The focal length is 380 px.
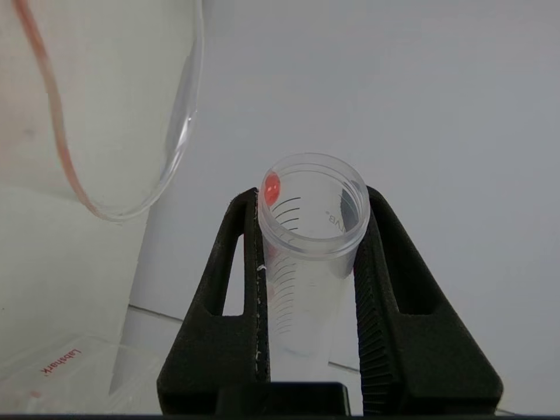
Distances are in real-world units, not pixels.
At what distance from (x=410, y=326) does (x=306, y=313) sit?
6.7 cm

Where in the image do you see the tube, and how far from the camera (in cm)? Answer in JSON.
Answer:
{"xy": [307, 256], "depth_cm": 13.9}

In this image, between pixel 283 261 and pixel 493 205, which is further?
pixel 493 205

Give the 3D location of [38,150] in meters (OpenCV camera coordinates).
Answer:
(-0.135, -0.033, 0.210)

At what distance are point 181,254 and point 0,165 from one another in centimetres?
22.2

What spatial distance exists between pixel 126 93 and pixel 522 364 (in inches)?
16.92

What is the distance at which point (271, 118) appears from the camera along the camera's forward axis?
1.258 feet

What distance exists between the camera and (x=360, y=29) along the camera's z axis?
0.373 m

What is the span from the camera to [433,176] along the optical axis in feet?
1.210

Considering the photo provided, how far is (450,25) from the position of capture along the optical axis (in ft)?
1.195

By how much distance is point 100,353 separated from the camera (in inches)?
11.04

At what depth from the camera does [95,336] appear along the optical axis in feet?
1.054

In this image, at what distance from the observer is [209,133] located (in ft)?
1.278

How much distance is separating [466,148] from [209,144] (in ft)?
0.826

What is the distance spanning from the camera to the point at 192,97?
1.281 feet

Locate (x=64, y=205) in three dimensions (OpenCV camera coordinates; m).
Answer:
(-0.139, -0.003, 0.242)

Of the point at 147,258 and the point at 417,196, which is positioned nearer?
the point at 417,196

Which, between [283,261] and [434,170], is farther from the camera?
[434,170]
